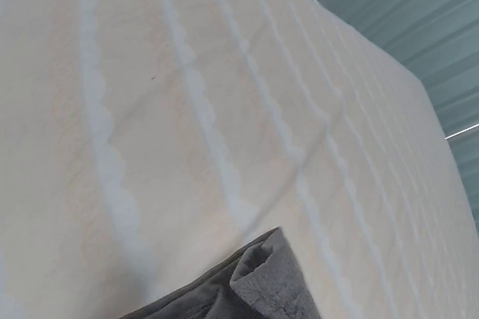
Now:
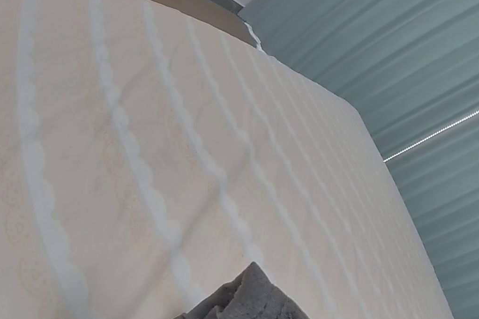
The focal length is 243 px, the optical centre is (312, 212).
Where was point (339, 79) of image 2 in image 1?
[404, 51]
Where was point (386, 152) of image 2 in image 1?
[449, 129]
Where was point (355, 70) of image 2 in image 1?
[422, 42]
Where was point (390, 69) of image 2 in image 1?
[457, 44]
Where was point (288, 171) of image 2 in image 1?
[371, 128]
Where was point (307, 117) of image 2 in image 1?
[382, 83]
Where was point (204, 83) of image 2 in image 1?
[305, 44]
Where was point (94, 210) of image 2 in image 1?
[244, 128]
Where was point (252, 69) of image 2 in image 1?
[337, 35]
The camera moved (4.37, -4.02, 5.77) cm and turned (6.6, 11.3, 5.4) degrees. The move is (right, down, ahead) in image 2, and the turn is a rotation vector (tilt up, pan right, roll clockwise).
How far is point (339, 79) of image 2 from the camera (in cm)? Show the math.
In image 1: (404, 51)
Lens distortion: too large to triangulate
Depth by eye ≈ 152.3 cm
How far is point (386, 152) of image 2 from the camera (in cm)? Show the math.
In image 1: (449, 129)
Lens distortion: too large to triangulate
Depth by eye ≈ 150.6 cm
